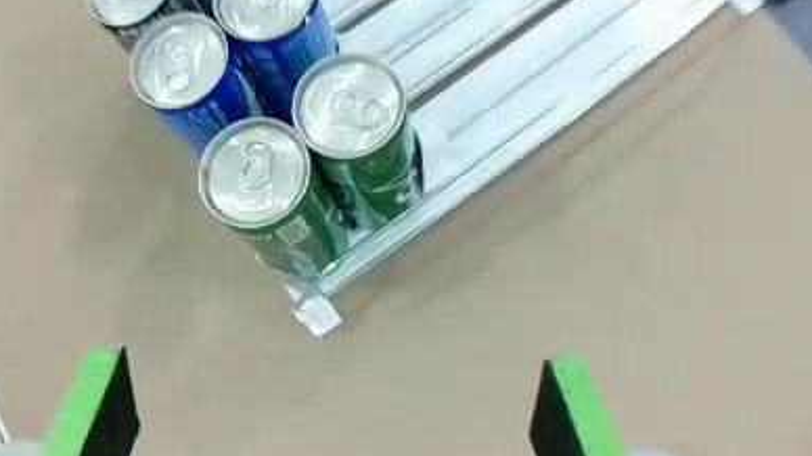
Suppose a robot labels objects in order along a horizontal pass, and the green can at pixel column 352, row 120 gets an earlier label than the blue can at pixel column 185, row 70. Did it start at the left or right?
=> Right
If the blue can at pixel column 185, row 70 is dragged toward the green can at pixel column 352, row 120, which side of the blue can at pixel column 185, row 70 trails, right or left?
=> Left
